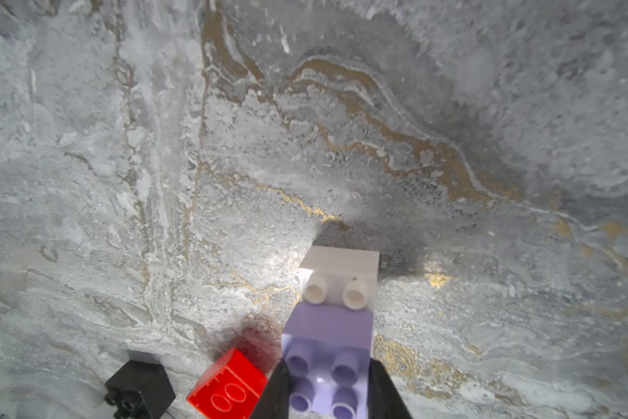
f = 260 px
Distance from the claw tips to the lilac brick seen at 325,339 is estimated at 0.019m.
